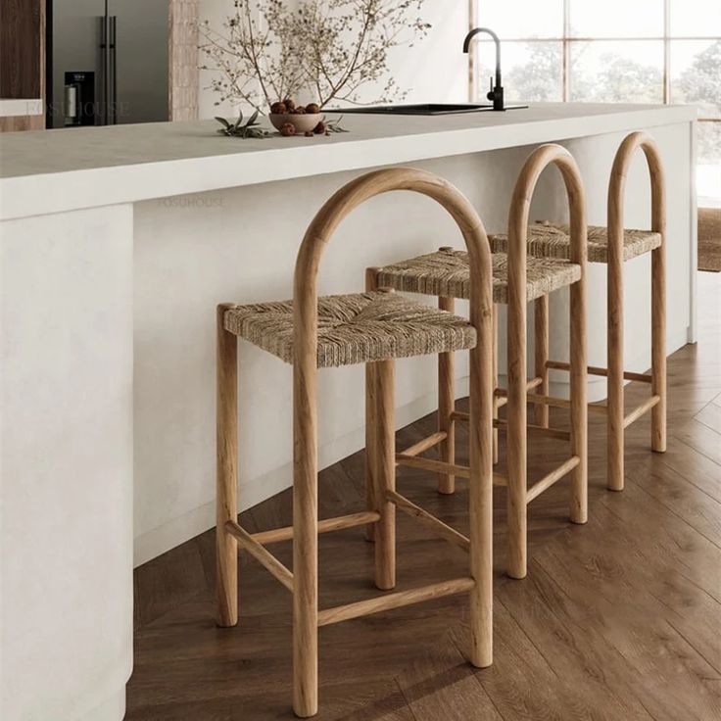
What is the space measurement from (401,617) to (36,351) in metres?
1.10

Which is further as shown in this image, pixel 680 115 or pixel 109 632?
pixel 680 115

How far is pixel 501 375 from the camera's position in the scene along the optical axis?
4.29 meters

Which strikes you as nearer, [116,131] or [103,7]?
[116,131]

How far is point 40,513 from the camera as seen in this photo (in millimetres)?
1848

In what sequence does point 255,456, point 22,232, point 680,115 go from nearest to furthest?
1. point 22,232
2. point 255,456
3. point 680,115

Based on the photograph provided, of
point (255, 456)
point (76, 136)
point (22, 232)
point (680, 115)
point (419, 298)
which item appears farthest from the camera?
point (680, 115)

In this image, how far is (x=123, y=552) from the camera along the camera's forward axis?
2039mm

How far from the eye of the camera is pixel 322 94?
773 cm

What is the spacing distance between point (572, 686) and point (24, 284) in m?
1.29

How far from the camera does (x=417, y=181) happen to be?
2090 mm

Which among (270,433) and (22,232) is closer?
(22,232)

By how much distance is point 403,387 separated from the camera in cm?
379

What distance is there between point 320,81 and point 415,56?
138cm

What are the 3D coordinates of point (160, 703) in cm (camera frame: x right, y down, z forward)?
(-38, 66, 216)

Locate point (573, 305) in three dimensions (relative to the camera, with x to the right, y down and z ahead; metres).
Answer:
(0.57, -0.15, 3.02)

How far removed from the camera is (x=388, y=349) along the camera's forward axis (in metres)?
2.10

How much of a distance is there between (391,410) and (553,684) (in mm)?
696

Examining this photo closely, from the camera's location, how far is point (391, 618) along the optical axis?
8.24 ft

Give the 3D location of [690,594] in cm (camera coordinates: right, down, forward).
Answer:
(76, 54, 262)

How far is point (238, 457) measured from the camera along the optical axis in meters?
3.04

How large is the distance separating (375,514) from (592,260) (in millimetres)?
1196

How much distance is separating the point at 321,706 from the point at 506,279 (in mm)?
1115
